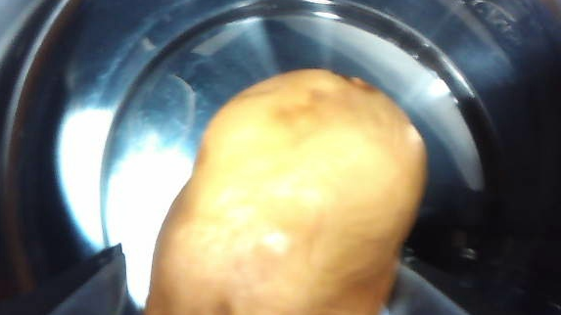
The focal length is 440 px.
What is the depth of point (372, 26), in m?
0.148
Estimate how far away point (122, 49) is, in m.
0.146
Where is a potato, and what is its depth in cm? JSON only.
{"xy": [285, 229], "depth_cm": 8.8}
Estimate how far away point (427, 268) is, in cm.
11.4
